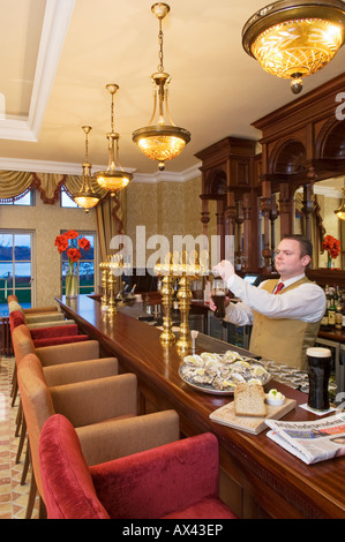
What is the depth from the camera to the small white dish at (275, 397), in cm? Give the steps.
Opposite edges: (265, 397), (285, 397)
Actual size across the view ≈ 6.8 cm
Apparent size = 285 - 265 = 20 px
Focal length ≈ 400 px
Depth = focal length × actual size / apparent size = 400 × 6.8 / 20 = 136.0 cm
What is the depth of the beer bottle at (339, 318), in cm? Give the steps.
Opposite edges: (338, 304), (338, 329)
Actual size across the view ≈ 23.6 cm
Apparent size = 329 - 304 = 25 px
Depth = focal length × actual size / apparent size = 400 × 23.6 / 25 = 377.6 cm
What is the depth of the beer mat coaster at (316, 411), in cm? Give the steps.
Opposite edges: (299, 406), (337, 411)
Actual size across the view ≈ 13.2 cm
Apparent size = √((337 - 299)² + (411 - 406)²) = 38 px
Depth = focal length × actual size / apparent size = 400 × 13.2 / 38 = 138.9 cm
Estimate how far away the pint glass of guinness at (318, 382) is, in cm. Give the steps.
Opposite edges: (318, 346), (318, 411)
Actual size across the view ≈ 21.5 cm
Apparent size = 411 - 346 = 65 px
Depth = focal length × actual size / apparent size = 400 × 21.5 / 65 = 132.3 cm
